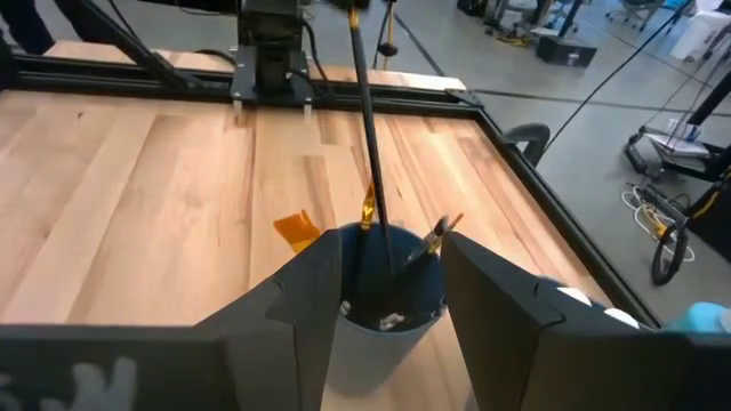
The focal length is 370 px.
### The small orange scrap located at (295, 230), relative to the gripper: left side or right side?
I'd say left.

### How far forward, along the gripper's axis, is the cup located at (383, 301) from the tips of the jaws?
Approximately 116 millimeters.

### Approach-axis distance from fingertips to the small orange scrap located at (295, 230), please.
Around 70 millimeters forward.

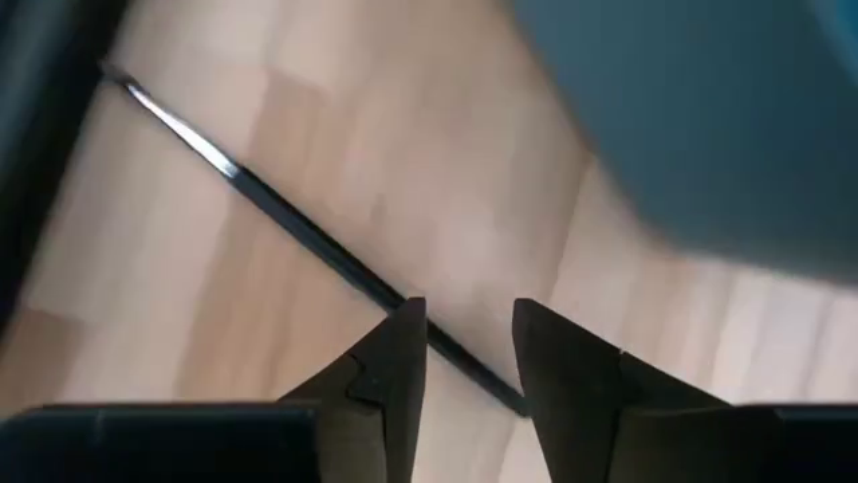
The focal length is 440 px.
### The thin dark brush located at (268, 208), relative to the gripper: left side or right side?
I'd say left.

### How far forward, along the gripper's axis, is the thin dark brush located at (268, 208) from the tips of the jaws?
Approximately 12 millimeters.

